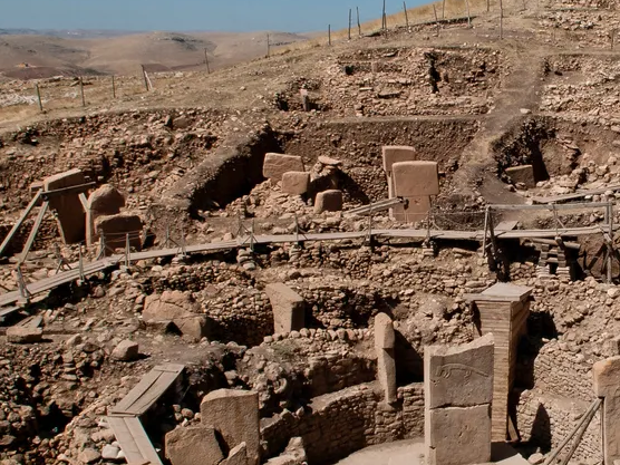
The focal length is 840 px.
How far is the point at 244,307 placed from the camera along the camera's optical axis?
15238 millimetres

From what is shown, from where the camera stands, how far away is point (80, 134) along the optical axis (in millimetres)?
23080

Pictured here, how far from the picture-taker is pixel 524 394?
13.8 meters

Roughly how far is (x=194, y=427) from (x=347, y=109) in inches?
592

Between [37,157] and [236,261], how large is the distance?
7.94 metres

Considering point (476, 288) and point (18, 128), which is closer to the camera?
point (476, 288)

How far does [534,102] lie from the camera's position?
76.1 feet

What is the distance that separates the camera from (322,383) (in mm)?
13530

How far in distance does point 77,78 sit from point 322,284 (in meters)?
19.5

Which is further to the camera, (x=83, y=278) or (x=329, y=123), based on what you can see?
(x=329, y=123)

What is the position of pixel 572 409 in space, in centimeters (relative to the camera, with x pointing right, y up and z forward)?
(411, -277, 1279)

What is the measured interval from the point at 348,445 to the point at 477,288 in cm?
439

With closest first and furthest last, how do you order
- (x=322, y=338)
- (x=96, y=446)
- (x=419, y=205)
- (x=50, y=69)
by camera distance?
(x=96, y=446) → (x=322, y=338) → (x=419, y=205) → (x=50, y=69)

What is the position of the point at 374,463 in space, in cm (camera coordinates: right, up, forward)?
(101, -365, 1316)

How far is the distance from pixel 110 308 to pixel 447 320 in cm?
586

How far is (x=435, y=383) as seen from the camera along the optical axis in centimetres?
1187

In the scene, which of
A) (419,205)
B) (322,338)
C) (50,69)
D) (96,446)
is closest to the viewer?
(96,446)

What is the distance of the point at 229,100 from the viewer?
79.4 feet

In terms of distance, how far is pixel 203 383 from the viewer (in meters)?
12.3

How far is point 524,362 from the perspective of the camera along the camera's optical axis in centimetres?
1407

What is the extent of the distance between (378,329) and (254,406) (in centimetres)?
328

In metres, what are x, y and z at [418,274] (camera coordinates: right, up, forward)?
(2.14, -0.83, 16.47)

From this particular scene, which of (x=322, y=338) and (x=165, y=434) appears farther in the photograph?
(x=322, y=338)
